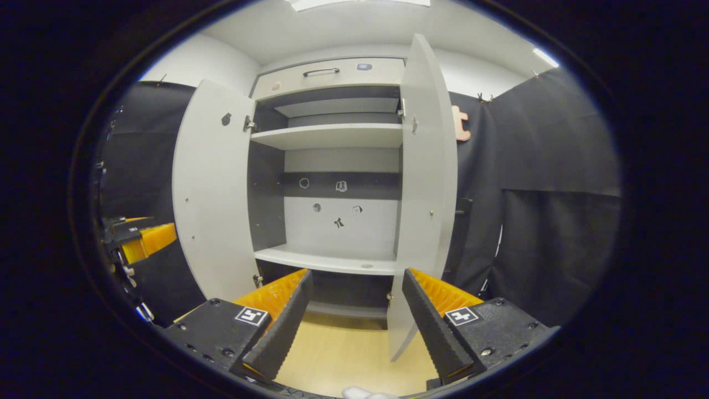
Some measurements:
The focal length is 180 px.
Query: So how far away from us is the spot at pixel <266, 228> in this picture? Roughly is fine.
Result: It's about 24 inches away.
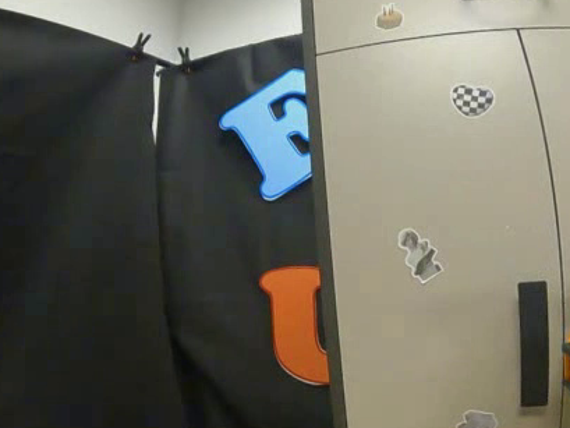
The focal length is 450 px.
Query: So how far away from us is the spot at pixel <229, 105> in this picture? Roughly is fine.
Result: It's about 44 inches away.
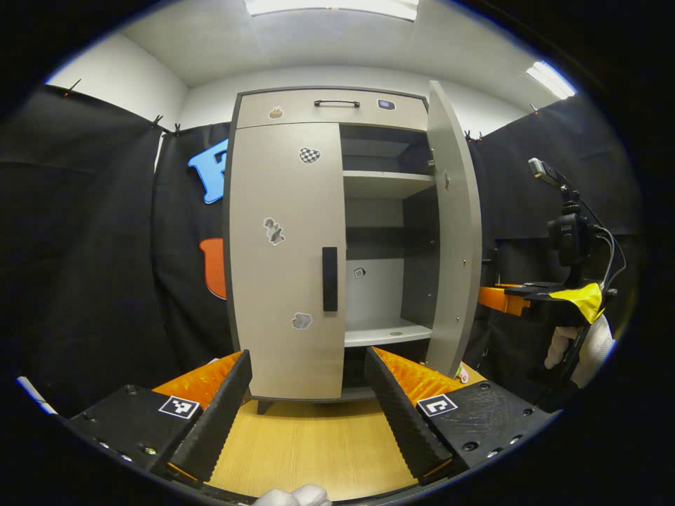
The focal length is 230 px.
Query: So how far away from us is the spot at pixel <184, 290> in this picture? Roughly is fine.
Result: It's about 32 inches away.
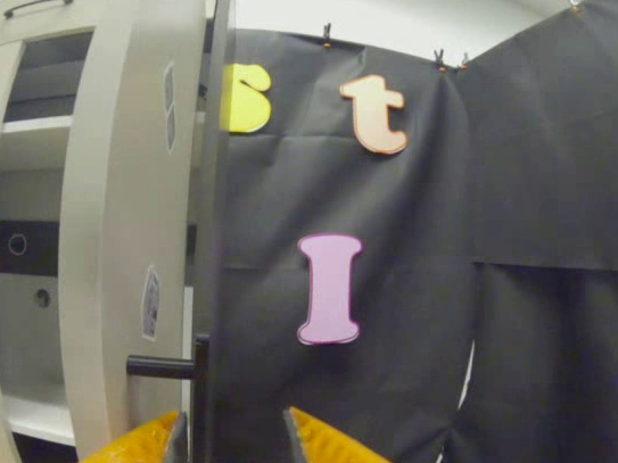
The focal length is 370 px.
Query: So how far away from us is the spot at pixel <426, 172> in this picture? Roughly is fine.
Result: It's about 40 inches away.
